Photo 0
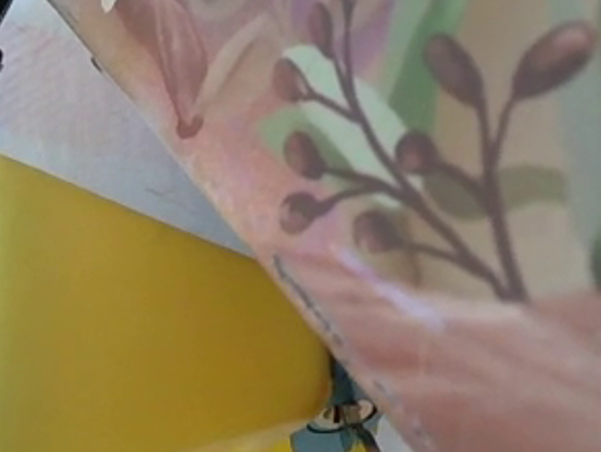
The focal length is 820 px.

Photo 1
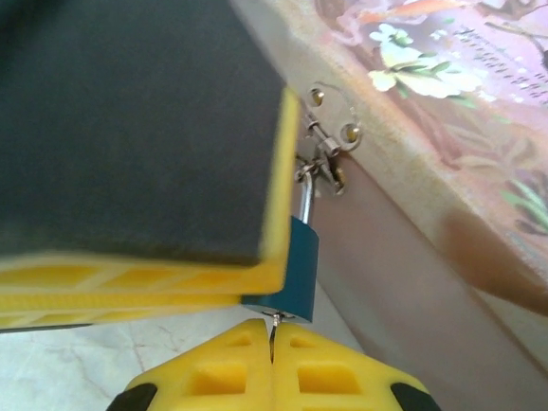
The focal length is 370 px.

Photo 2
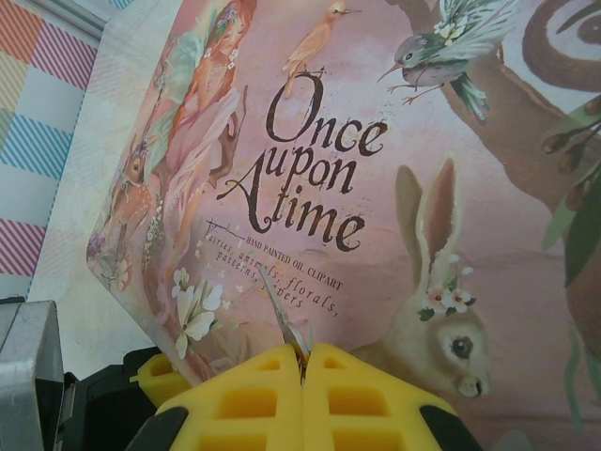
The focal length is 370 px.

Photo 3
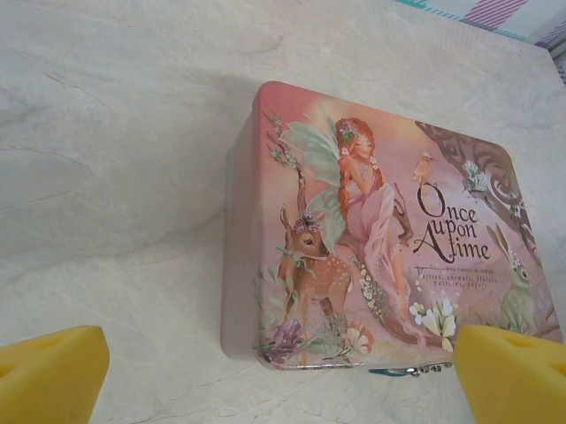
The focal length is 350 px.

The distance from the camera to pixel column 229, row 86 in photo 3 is 324 mm.
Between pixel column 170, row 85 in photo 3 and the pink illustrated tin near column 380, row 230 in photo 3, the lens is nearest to the pink illustrated tin near column 380, row 230 in photo 3.
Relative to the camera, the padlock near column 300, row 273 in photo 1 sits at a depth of 87 mm.
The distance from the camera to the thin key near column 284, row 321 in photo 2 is 108 mm.
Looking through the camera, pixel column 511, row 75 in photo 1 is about 104 mm away.
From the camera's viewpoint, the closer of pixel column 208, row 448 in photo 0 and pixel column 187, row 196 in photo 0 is pixel column 208, row 448 in photo 0.
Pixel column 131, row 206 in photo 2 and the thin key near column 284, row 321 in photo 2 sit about 127 mm from each other.
